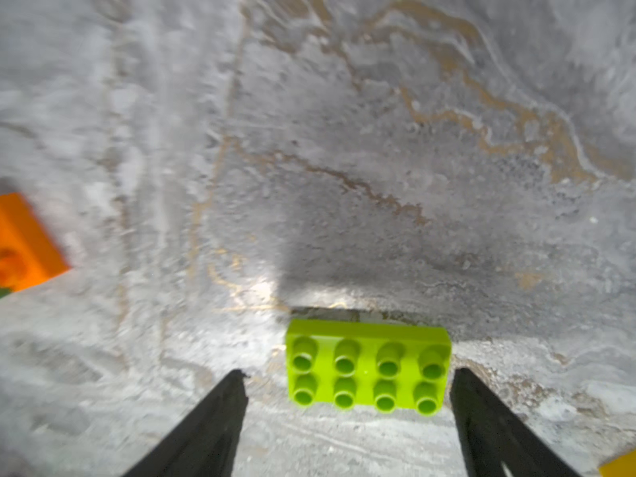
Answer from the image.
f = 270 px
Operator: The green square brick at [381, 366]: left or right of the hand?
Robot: right
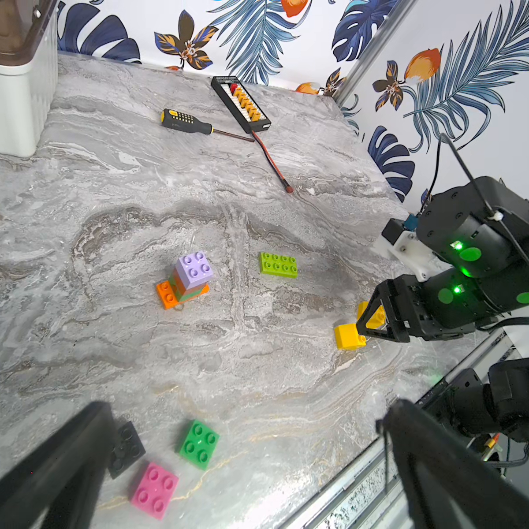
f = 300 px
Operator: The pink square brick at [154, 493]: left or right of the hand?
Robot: left
